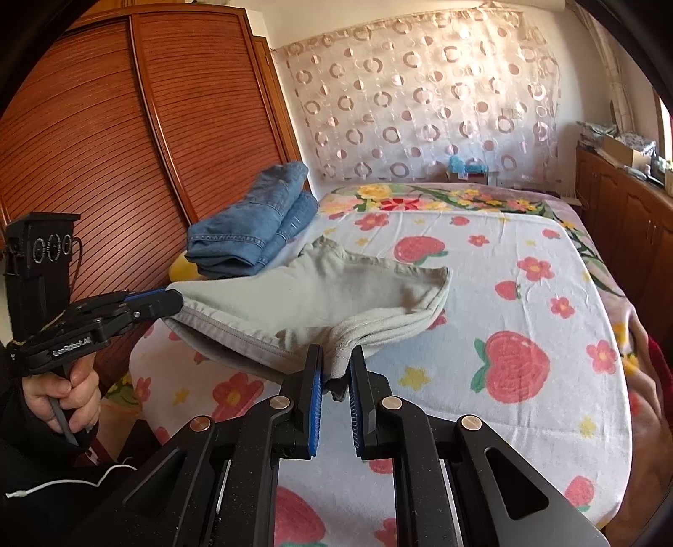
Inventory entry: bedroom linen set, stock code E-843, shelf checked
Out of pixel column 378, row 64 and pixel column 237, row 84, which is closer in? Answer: Pixel column 237, row 84
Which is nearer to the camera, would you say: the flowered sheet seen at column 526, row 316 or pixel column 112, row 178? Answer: The flowered sheet seen at column 526, row 316
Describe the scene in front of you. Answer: A bed covered in a white sheet printed with strawberries and flowers fills the middle of a bedroom, with a pale garment on it and folded blue denim to the left. A wooden wardrobe with sliding doors stands on the left, a patterned curtain hangs at the back, and a wooden cabinet runs along the right. A person's hand holds another gripper device at the left edge.
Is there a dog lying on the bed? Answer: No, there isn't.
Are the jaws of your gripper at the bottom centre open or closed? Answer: They are nearly closed, with the pale fabric at their tips and a narrow gap between them.
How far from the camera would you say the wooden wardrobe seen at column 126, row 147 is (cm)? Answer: 60.5 cm
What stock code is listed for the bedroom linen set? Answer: The stock code listed is E-843.
